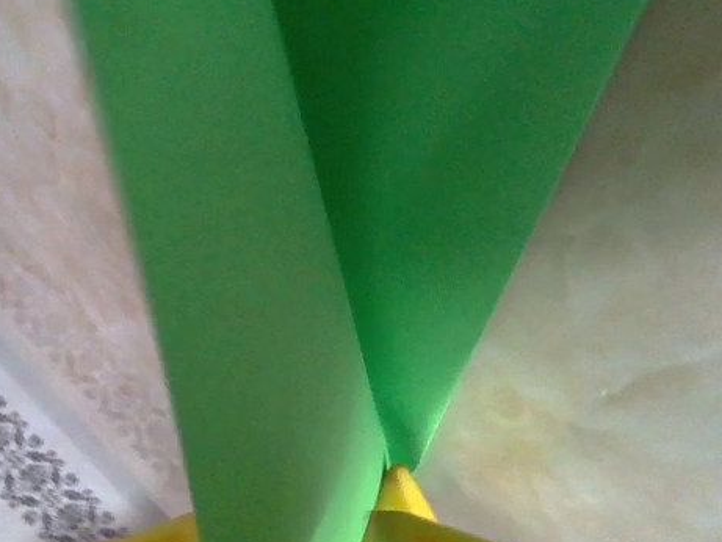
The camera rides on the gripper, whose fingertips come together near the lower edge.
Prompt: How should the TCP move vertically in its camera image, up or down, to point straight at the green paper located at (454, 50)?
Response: up

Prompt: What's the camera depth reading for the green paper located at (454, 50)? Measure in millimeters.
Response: 90mm

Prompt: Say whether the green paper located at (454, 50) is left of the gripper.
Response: nope

